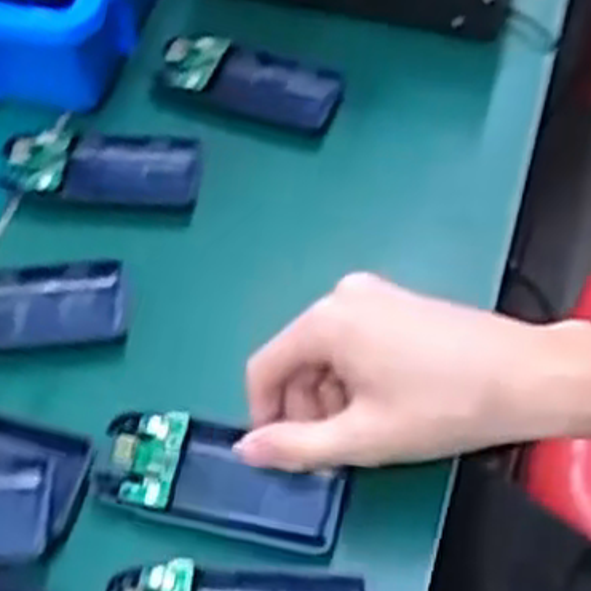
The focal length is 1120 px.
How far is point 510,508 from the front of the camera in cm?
65.7

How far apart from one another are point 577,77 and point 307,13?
90.6 centimetres

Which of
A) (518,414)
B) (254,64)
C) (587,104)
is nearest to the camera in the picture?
(518,414)

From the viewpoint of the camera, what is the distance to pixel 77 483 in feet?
1.57

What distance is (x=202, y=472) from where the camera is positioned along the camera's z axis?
1.583 feet

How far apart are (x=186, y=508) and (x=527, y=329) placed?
159 millimetres

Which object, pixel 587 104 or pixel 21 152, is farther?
pixel 587 104

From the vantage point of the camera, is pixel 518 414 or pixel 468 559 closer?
pixel 518 414

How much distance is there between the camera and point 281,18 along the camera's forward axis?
63.7 centimetres

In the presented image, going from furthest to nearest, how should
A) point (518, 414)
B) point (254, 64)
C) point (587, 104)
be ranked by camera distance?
1. point (587, 104)
2. point (254, 64)
3. point (518, 414)

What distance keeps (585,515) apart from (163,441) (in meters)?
0.41

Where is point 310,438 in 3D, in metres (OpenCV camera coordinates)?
(0.006, 0.057, 0.458)

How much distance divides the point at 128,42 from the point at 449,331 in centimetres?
27.3

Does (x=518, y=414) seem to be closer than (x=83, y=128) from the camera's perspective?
Yes

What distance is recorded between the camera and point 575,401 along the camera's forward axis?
1.420ft

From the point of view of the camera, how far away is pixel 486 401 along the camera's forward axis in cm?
43.3

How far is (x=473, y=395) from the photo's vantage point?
434 millimetres

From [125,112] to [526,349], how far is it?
0.27m

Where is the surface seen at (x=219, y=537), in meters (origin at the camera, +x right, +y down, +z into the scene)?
(-0.031, 0.099, 0.467)

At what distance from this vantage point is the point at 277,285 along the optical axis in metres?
0.61

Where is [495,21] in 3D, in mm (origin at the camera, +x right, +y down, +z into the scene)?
(114, -156, 636)

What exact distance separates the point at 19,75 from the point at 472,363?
0.968ft

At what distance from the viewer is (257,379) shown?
478mm
